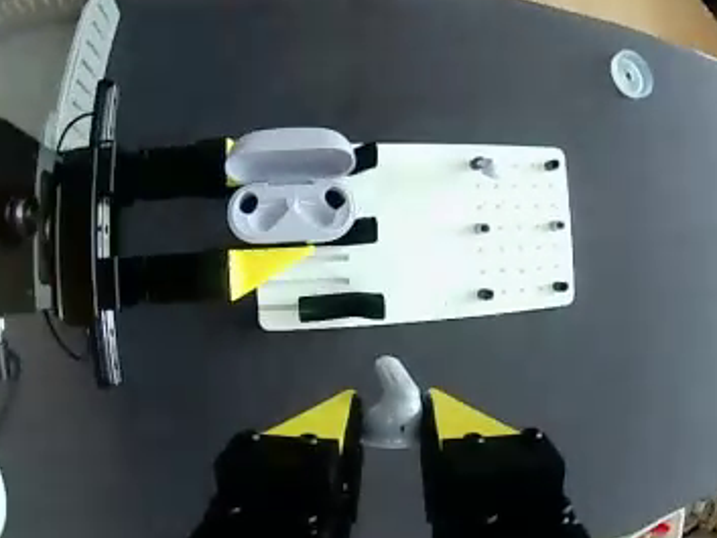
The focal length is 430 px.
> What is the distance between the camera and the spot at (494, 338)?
385 millimeters
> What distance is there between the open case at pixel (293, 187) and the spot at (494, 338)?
286 millimeters
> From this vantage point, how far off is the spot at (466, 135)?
383 millimeters
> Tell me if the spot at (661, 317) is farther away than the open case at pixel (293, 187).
Yes
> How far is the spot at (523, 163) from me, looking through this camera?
381 millimeters
